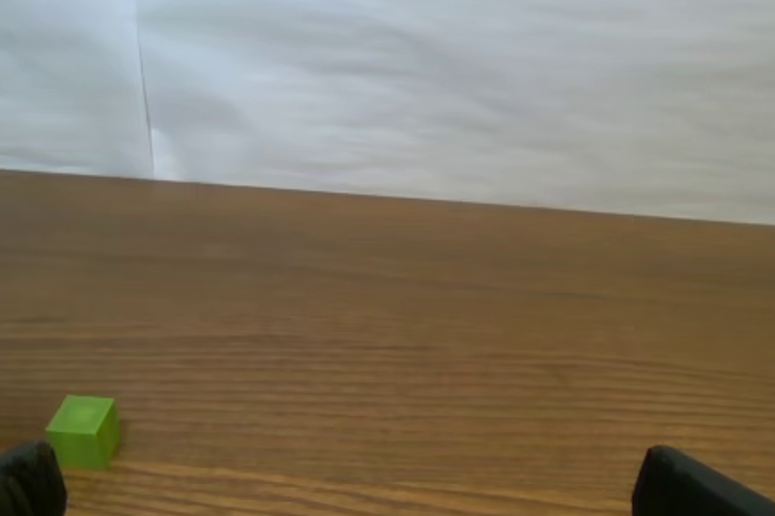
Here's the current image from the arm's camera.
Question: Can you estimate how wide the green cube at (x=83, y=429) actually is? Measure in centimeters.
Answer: 3.5

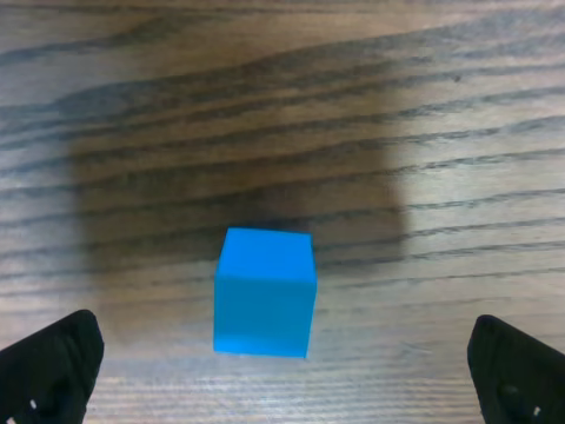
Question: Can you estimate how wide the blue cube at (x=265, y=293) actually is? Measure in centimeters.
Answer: 2.5

